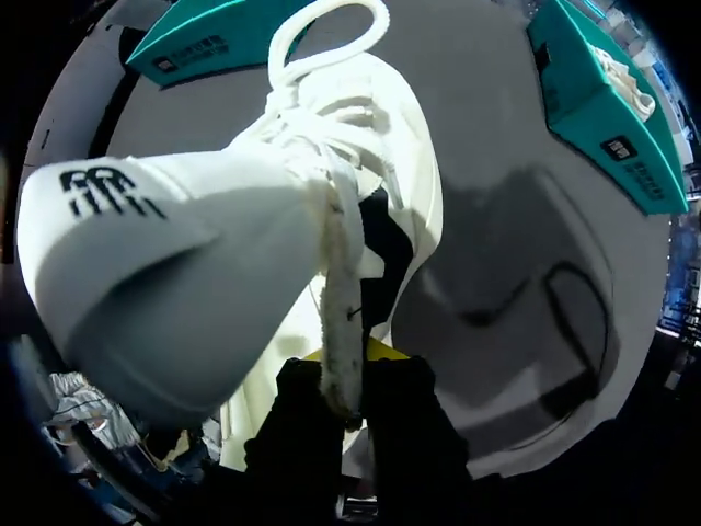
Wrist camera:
The distance from the camera to the surface at column 243, row 114 is 10 inches.
From the viewpoint of this photo, the surface at column 551, row 225 is 8 inches away.
A string stretched from the surface at column 466, row 287 to the surface at column 551, row 225 would measure 6 inches.
In camera coordinates, the surface at column 501, row 83 has a depth of 8 inches.
